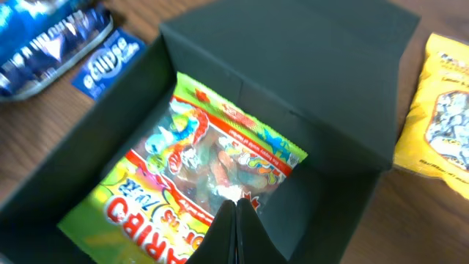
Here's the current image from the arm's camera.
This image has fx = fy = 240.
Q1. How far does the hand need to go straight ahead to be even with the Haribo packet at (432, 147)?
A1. ~129 mm

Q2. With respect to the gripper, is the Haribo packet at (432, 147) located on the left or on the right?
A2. right

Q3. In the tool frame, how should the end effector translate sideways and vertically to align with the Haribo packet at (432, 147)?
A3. right by 192 mm / down by 37 mm

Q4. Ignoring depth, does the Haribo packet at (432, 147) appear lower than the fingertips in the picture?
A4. no

